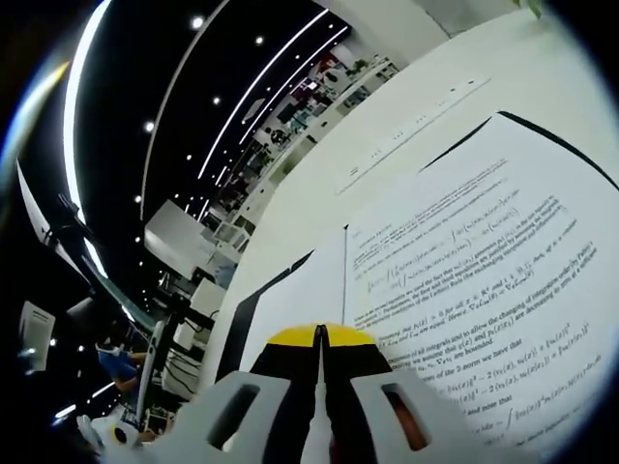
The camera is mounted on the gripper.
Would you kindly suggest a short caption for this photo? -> Gripper over paperwork in an office
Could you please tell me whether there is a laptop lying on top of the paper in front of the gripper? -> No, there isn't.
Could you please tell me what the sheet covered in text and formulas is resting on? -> It is lying on top of something flat and black on a white table.
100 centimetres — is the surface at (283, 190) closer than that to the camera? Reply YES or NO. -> YES
